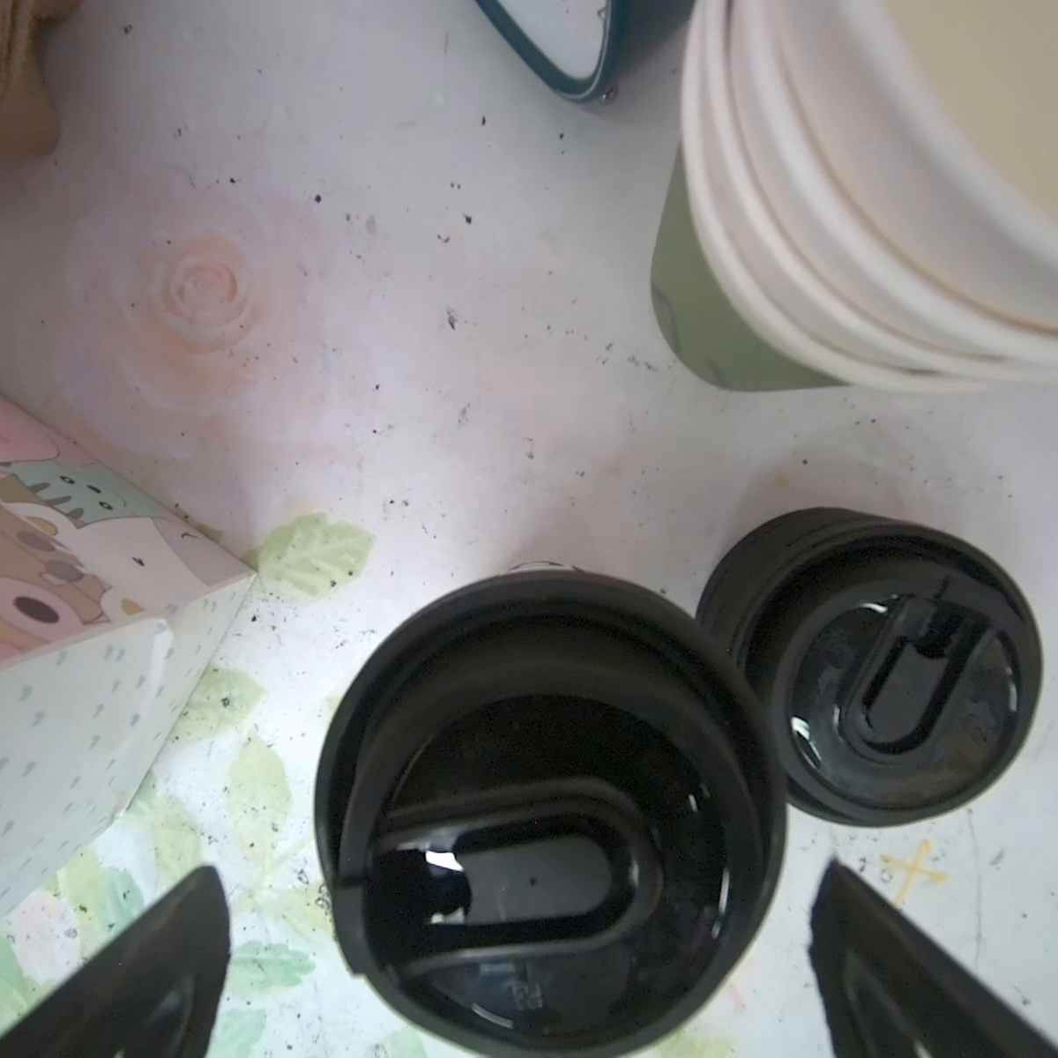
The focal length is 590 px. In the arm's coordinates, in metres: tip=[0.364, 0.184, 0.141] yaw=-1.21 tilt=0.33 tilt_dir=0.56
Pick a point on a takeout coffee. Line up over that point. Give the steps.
Takeout coffee: pixel (548, 807)
Spot straight below the gripper: (513, 884)
Error right in the picture ≈ 0.006 m
Error up in the picture ≈ 0.013 m
Picture right, in the arm's axes = (cos(yaw), sin(yaw)) = (cos(-1.21), sin(-1.21)) = (0.353, -0.936)
Picture up, in the arm's axes = (-sin(yaw), cos(yaw)) = (0.936, 0.353)
Move = error right × picture right + error up × picture up = 0.006 × (0.353, -0.936) + 0.013 × (0.936, 0.353) = (0.014, -0.001) m
Target = tip + move = (0.364, 0.184) + (0.014, -0.001) = (0.378, 0.183) m
Distance to move = √(0.014² + (-0.001)²) = 0.014 m
Lined up to begin with (within 0.02 m)? 0.014 < 0.02, so yes
